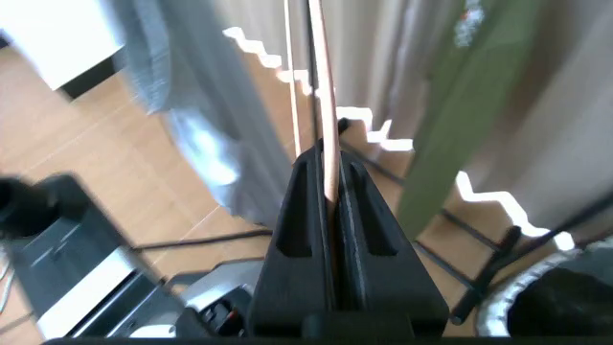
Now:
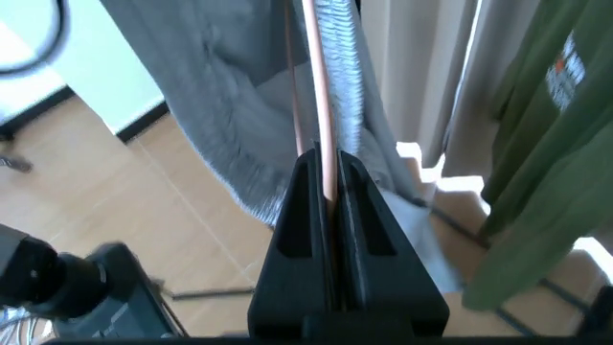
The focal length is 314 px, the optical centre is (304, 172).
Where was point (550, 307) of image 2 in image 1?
[467, 246]
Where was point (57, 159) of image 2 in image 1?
out of view
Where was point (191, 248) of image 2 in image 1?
[144, 203]
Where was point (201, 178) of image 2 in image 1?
[155, 136]
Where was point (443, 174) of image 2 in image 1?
[388, 137]
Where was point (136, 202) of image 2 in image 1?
[85, 159]
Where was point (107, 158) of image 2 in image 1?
[51, 114]
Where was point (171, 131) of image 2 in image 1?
[120, 90]
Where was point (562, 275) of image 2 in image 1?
[479, 221]
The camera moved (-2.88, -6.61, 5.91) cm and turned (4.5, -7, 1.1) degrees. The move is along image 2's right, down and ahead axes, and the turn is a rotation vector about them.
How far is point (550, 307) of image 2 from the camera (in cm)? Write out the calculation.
Same point in image 1: (467, 246)
Lens distortion: small
With the camera's turn undone = (467, 246) rotated by (-4.5, 7, -1.1) degrees = (526, 276)
Disparity in y = 276 − 307 = -31 px
Pixels from centre = 276 − 172 = 104 px
Depth = (focal length × move down − pixels from centre × move ahead) ÷ disparity = (314 × (-6.61) − 104 × 5.91) ÷ (-31) = (-2075.54 − 614.64) ÷ (-31) = -2690.18 ÷ (-31) = 86.8 cm
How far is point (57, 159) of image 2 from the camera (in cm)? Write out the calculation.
Same point in image 1: out of view, so can't triangulate
Estimated depth ≈ 176.5 cm
